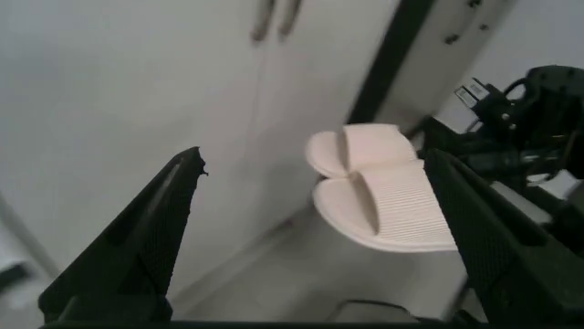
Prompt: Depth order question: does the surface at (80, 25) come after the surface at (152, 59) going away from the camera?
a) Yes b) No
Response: b

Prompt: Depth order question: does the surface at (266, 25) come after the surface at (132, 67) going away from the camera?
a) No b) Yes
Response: b

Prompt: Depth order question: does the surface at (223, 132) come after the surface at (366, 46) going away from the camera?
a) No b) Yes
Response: a

